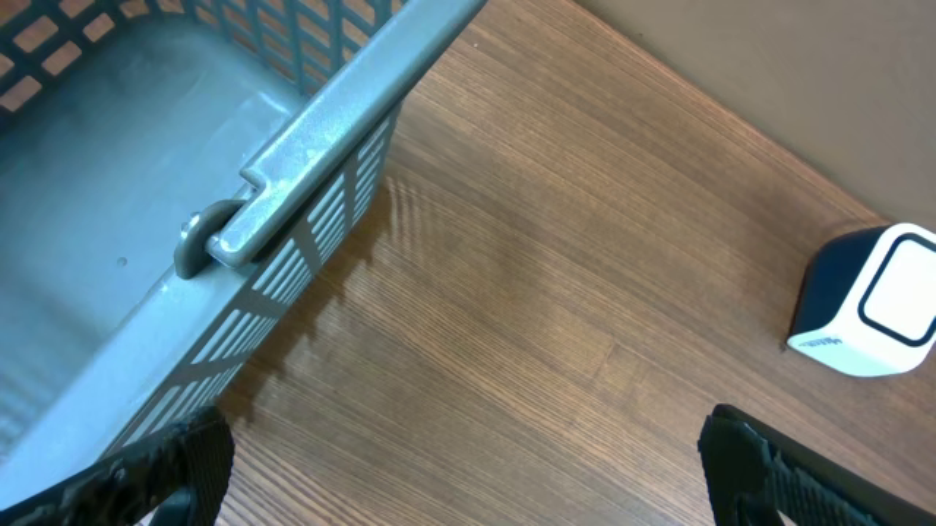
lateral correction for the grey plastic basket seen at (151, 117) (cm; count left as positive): 24.1
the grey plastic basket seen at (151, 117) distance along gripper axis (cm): 29.8
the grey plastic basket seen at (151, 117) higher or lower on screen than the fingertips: higher
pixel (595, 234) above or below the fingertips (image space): above
